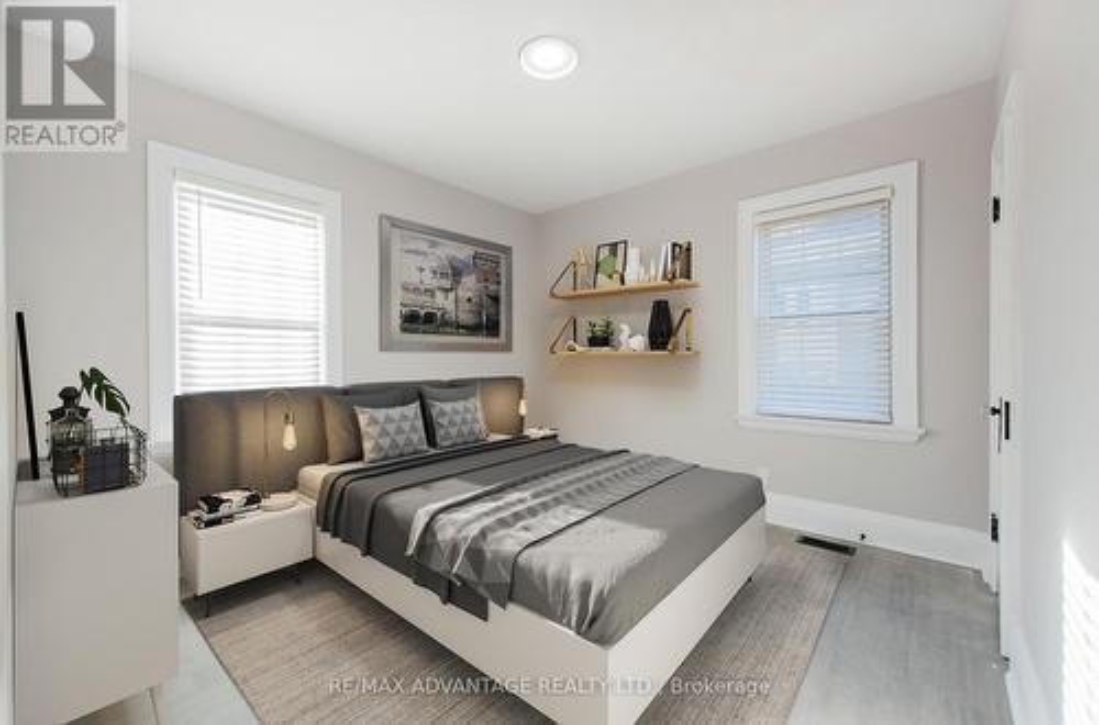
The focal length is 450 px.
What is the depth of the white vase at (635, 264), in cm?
385.6
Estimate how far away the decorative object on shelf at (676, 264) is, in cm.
362.1
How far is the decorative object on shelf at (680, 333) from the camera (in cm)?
364.8
